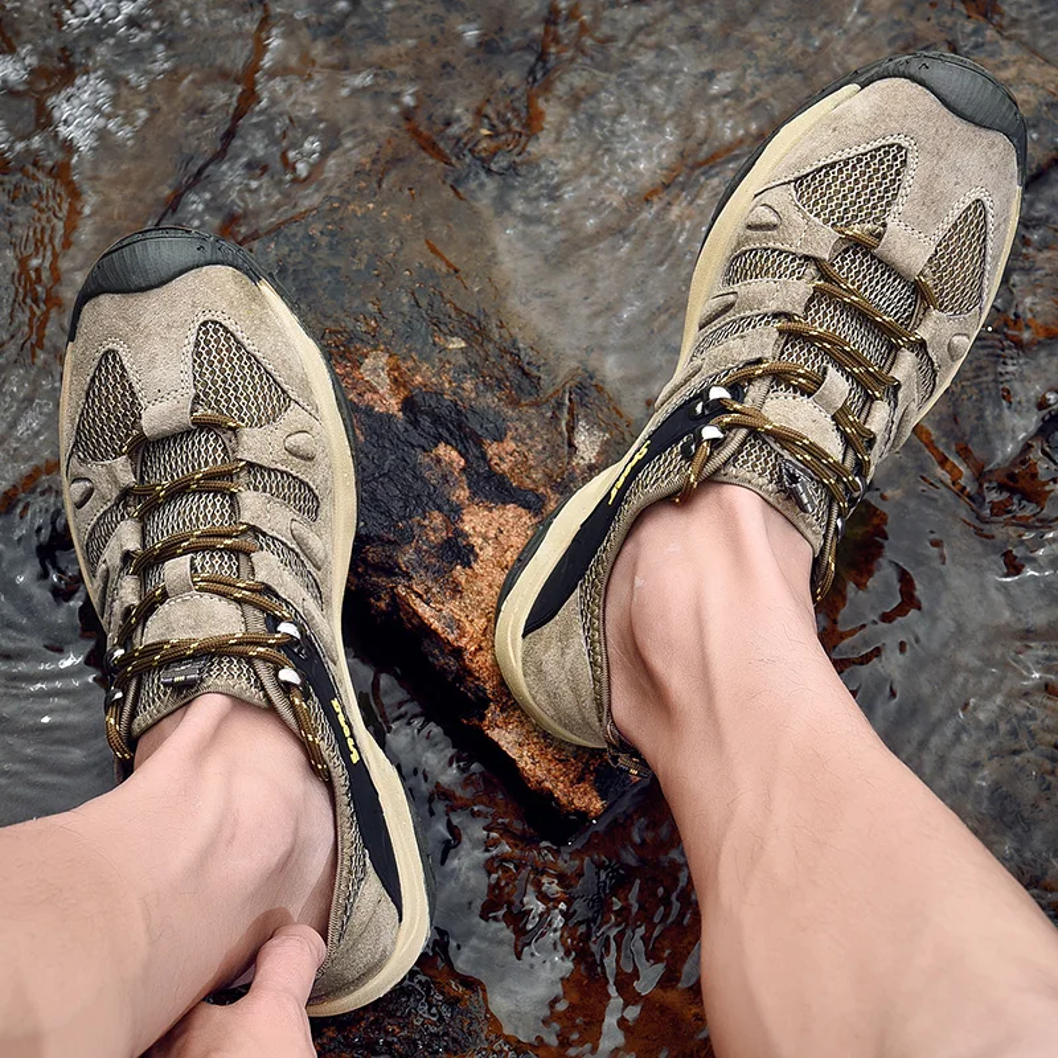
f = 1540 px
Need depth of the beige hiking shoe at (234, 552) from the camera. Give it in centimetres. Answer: about 52.0 cm
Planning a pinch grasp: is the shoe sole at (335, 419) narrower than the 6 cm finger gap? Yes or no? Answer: no
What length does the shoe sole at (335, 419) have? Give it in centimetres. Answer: about 26.3 cm
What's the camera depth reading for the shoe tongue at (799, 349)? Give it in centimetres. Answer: about 54.3 cm
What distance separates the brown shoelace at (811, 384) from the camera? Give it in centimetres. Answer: about 53.1 cm
